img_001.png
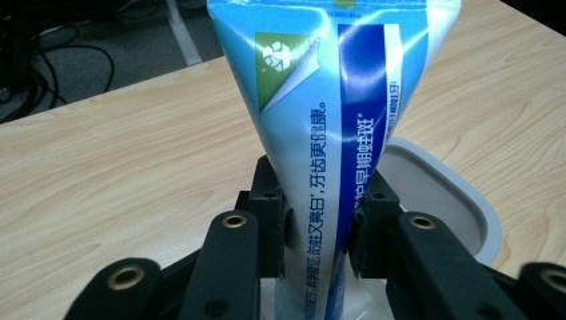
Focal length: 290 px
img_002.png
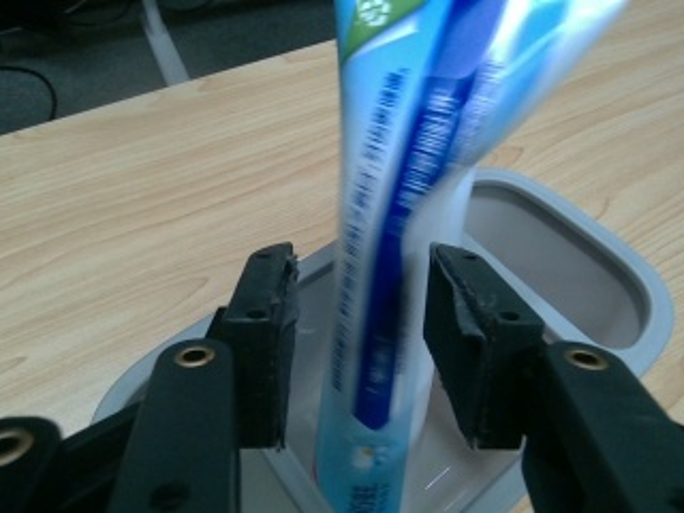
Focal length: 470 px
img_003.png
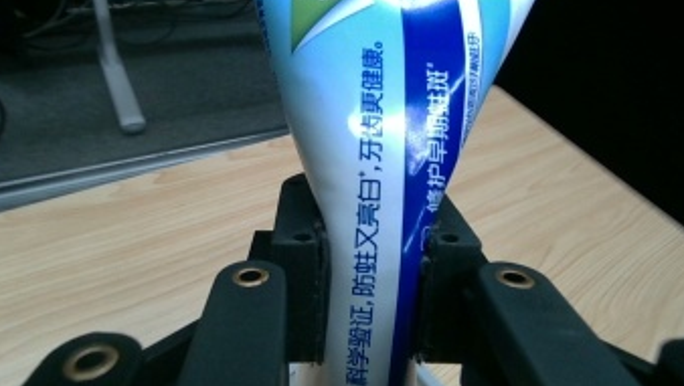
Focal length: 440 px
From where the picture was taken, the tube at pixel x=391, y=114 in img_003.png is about 7.5 centimetres away.
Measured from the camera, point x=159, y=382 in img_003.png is 6.4 centimetres away.
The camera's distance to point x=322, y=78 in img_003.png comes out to 7.4 centimetres.
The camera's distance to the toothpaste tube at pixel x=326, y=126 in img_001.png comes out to 7.2 centimetres.
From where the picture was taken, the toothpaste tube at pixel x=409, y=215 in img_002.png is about 10.4 centimetres away.
